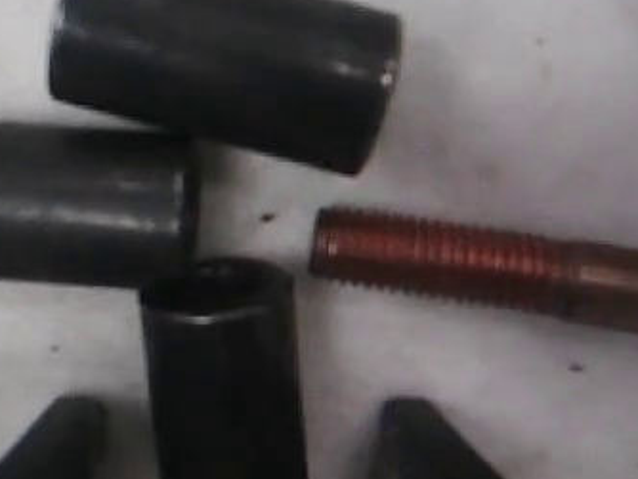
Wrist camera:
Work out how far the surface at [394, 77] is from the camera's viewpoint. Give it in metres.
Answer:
0.094 metres.
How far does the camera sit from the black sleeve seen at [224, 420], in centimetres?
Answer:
10.3 centimetres.
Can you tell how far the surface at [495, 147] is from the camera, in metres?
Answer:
0.112 metres.
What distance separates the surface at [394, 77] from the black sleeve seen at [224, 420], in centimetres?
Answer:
4.2 centimetres.
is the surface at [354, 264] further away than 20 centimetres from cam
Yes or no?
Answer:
No.
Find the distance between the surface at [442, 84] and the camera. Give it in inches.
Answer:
4.3 inches.
